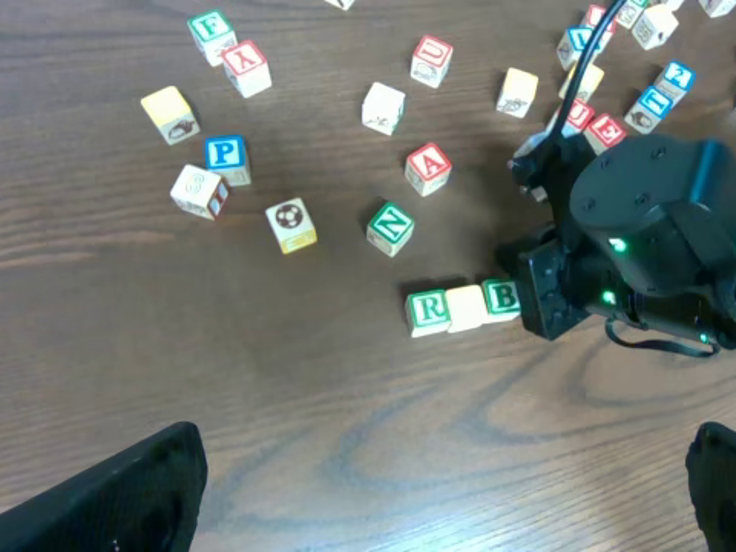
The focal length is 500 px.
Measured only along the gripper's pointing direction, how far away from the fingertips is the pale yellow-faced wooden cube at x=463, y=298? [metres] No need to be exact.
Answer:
0.28m.
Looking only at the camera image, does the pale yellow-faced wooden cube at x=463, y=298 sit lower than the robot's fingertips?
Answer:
No.
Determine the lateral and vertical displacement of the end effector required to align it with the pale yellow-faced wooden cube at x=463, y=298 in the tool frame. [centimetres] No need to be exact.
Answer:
Shift 2cm to the right and 12cm down.
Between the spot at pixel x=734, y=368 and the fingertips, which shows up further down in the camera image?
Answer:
The fingertips are further down in the camera image.
